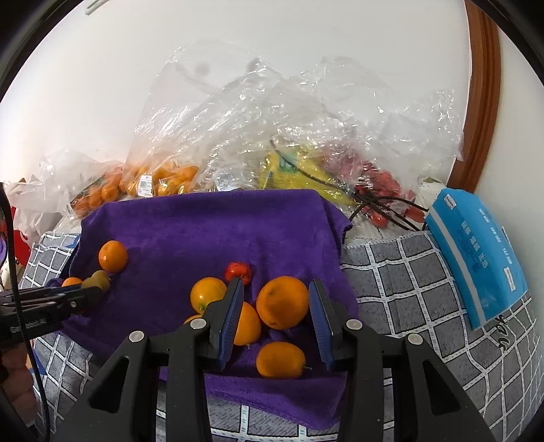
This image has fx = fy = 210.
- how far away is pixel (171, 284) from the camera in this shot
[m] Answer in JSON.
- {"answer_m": 0.191}
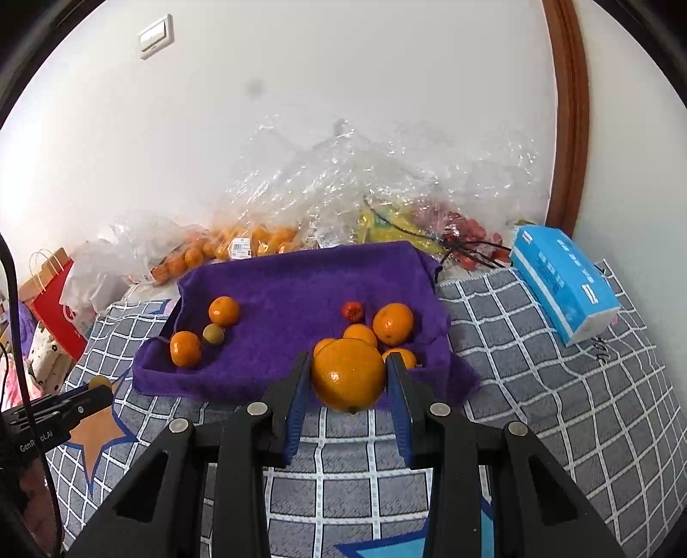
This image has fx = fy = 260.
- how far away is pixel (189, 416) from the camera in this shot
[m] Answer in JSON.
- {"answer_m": 0.216}
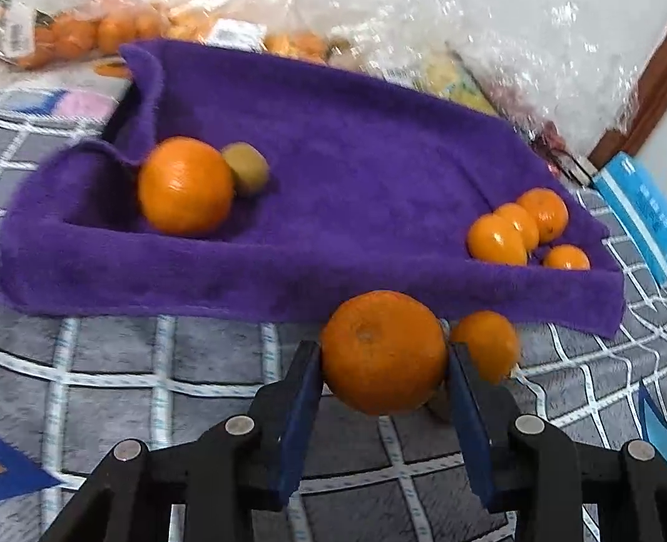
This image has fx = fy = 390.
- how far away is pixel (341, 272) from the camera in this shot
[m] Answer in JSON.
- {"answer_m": 0.146}
